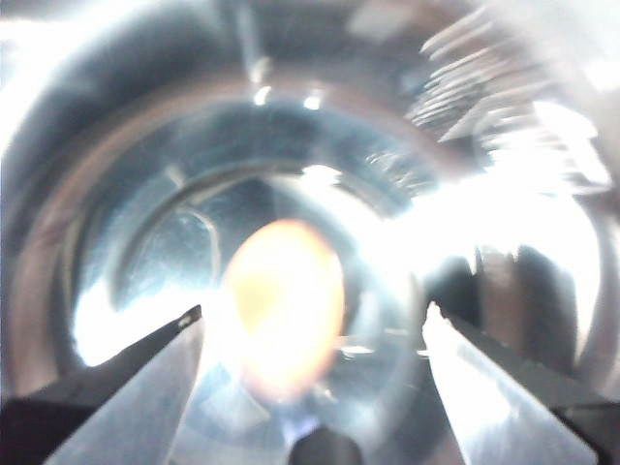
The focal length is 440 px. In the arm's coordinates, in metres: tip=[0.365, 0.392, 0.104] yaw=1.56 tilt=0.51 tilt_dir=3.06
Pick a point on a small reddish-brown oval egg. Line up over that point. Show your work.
Small reddish-brown oval egg: pixel (283, 305)
Going straight down, the gripper lands at: (310, 306)
Error right in the picture: about -0.012 m
Error up in the picture: about 0.001 m
Picture right, in the arm's axes = (cos(yaw), sin(yaw)) = (cos(1.56), sin(1.56)) = (0.011, 1.000)
Picture up, in the arm's axes = (-sin(yaw), cos(yaw)) = (-1.000, 0.011)
Move = error right * picture right + error up * picture up = -0.012 * (0.011, 1.000) + 0.001 * (-1.000, 0.011) = (-0.001, -0.012) m
Target = tip + move = (0.365, 0.392) + (-0.001, -0.012) = (0.364, 0.380) m
Length of the move = sqrt((-0.001)^2 + (-0.012)^2) = 0.012 m
Lined up to begin with (within 0.02 m)? 0.012 < 0.02, so yes
